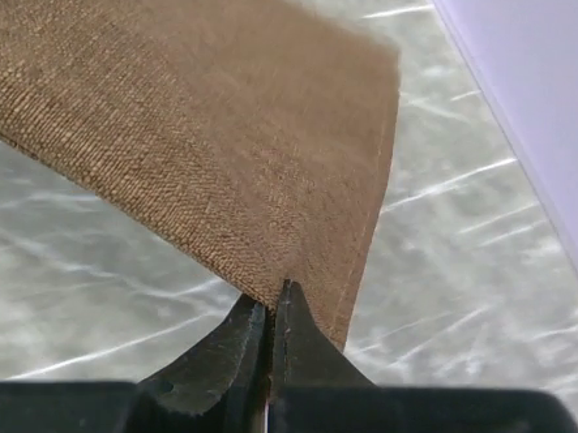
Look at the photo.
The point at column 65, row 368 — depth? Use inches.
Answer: 12.6 in
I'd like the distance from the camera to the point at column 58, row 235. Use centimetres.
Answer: 32.3 cm
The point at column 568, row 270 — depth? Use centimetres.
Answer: 46.5 cm
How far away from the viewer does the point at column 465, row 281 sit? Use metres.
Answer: 0.427 m
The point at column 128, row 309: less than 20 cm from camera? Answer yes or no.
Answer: no
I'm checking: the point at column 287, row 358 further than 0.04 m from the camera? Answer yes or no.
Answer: yes
